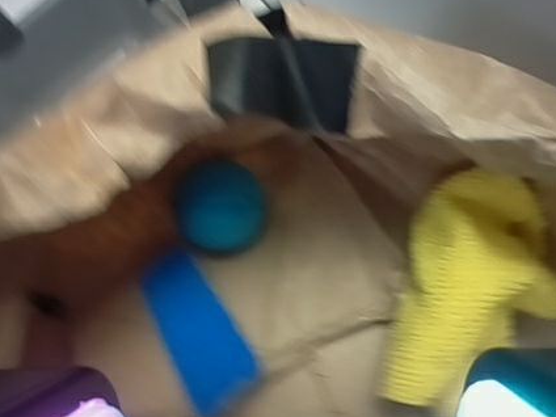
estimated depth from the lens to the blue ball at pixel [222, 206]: 18 cm
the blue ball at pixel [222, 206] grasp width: 4 cm
